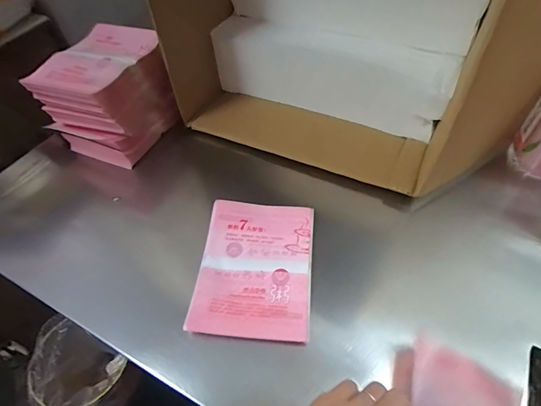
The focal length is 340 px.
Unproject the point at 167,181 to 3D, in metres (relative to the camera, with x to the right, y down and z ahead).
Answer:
(-0.192, -0.039, 0.641)

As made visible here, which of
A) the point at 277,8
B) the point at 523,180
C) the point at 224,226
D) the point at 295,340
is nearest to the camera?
the point at 295,340

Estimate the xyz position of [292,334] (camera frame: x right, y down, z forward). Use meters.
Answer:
(0.022, 0.131, 0.344)

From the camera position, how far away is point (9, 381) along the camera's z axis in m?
0.930

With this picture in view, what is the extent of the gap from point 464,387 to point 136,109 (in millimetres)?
496

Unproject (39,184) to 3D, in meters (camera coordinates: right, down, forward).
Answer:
(-0.350, -0.028, 0.522)

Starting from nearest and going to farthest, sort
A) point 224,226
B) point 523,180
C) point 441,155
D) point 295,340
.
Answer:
point 295,340, point 441,155, point 224,226, point 523,180

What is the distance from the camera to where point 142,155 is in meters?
0.518

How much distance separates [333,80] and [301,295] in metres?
0.356

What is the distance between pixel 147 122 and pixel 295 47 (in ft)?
0.850

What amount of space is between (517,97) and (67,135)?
0.595m

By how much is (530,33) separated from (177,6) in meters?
0.415

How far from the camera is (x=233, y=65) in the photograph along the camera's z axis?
577mm

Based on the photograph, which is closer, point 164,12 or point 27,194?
point 164,12

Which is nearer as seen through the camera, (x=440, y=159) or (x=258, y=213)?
(x=440, y=159)

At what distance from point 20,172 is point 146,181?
179 mm

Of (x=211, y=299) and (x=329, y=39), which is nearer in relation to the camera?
(x=211, y=299)

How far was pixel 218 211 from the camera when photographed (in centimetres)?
42.9

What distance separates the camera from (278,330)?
0.346 meters

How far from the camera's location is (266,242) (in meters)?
0.415

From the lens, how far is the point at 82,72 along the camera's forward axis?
0.466 m

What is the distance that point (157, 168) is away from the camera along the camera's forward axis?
583 mm

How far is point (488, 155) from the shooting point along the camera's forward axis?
484mm
